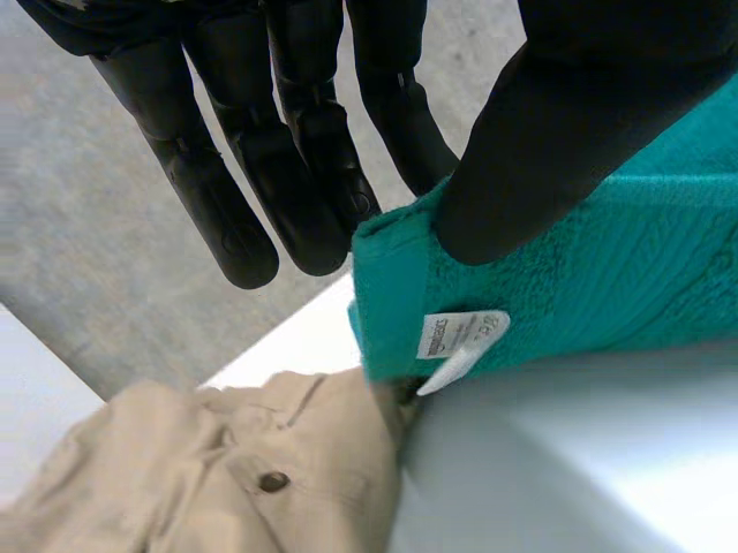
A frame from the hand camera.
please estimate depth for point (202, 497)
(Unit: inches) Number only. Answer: 8.6
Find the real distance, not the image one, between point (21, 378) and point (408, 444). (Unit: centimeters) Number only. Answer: 46.1
